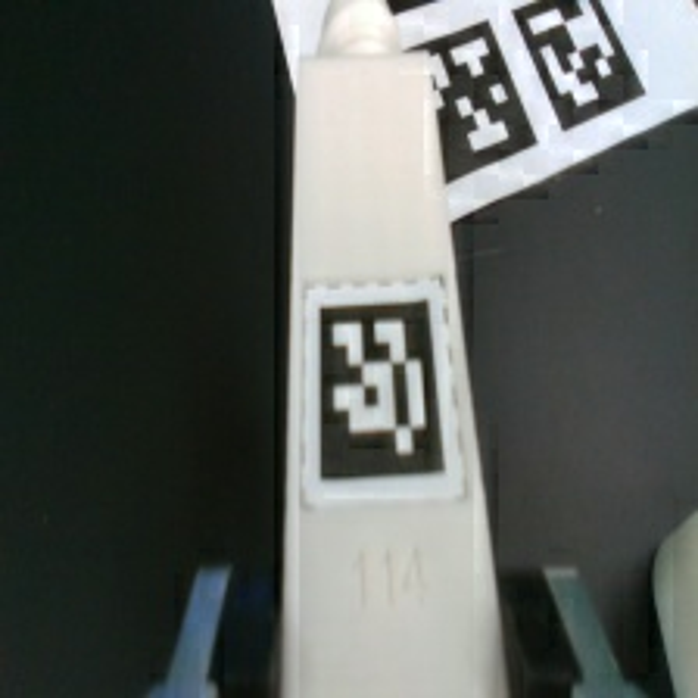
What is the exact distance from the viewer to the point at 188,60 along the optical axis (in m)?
0.231

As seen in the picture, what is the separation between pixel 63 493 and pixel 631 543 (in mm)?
195

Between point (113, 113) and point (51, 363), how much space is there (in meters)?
0.072

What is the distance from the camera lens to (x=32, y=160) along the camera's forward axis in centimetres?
20.9

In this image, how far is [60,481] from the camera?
0.553 ft

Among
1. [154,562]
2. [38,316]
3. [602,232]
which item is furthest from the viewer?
[602,232]

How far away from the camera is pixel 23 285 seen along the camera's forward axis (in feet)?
0.626

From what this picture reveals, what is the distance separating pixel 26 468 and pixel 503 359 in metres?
0.173

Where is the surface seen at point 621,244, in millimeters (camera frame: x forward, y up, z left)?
(210, 24, -114)

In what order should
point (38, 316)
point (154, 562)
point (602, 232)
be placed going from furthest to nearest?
point (602, 232), point (38, 316), point (154, 562)

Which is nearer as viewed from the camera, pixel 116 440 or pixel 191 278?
pixel 116 440

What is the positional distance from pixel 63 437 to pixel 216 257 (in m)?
0.065

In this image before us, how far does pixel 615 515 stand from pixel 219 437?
5.56 inches

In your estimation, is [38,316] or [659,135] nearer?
[38,316]

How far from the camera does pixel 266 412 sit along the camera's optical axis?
180 mm

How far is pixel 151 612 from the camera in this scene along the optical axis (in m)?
0.157

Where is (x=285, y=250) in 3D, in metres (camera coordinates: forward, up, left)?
(0.202, 0.021, 0.028)

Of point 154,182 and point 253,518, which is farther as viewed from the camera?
point 154,182

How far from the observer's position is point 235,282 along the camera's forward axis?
0.642 ft

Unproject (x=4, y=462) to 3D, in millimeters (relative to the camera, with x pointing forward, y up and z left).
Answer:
(169, -23, 120)

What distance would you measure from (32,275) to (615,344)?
0.229m

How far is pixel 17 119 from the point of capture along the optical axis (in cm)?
21.5

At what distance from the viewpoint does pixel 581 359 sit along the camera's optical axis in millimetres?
193
